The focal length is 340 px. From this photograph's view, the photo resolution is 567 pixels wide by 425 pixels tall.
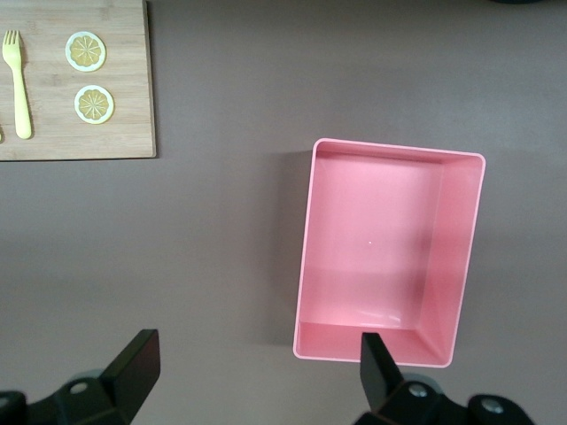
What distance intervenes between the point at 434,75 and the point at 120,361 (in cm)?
59.4

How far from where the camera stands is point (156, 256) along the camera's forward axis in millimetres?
583

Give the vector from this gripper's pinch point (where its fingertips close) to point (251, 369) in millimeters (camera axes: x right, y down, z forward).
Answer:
(-51, 221, 450)

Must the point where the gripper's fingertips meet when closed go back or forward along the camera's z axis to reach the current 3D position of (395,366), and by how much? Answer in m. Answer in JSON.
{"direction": "back", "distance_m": 0.046}

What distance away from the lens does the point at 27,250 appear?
1.888 ft

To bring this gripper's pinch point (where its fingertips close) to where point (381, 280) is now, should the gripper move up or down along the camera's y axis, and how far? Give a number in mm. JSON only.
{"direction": "down", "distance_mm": 56}

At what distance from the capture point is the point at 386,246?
589 mm

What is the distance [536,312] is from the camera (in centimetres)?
61.0

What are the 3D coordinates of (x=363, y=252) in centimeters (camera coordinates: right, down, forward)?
(13.4, 6.7, 58.9)

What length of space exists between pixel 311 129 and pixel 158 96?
9.92 inches

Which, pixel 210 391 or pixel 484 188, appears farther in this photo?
pixel 210 391

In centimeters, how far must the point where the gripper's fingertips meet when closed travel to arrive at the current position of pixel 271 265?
42.6

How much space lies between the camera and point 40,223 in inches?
22.43

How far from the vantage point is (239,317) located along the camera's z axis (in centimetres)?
60.0

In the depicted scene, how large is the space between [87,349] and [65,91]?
43.7cm

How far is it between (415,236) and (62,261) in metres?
0.606

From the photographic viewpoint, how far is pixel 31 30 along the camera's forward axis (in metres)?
0.517

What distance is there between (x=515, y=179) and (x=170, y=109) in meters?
0.587

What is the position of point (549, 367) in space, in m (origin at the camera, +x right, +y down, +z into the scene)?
(0.485, 0.283, 0.625)

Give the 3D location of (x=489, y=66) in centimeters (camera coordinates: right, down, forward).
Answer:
(33.1, -23.9, 55.2)

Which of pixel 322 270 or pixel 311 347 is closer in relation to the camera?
pixel 311 347

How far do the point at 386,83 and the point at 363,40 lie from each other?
0.077 meters

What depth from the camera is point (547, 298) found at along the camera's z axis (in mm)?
607

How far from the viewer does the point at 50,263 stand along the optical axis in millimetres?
580
